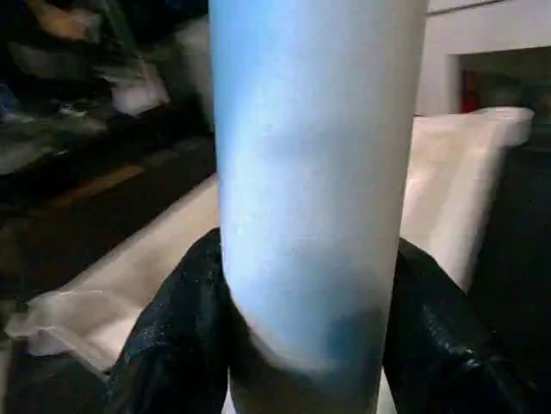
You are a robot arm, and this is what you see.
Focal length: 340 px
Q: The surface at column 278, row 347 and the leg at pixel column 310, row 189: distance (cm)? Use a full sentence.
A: The direct distance between the surface at column 278, row 347 and the leg at pixel column 310, row 189 works out to 3.6 cm.
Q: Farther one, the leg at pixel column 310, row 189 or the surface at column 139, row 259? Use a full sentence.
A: Of the pair the leg at pixel column 310, row 189 and the surface at column 139, row 259, the one farther out is the surface at column 139, row 259.
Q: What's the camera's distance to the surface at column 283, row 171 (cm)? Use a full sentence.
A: The surface at column 283, row 171 lies at roughly 6.3 cm from the camera.
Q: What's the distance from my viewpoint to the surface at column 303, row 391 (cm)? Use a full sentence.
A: From where the picture was taken, the surface at column 303, row 391 is about 7.6 cm away.
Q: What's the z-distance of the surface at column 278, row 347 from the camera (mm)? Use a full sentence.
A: Along the camera's viewing axis, the surface at column 278, row 347 is 74 mm out.
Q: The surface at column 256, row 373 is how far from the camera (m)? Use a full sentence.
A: The camera is separated from the surface at column 256, row 373 by 0.078 m.
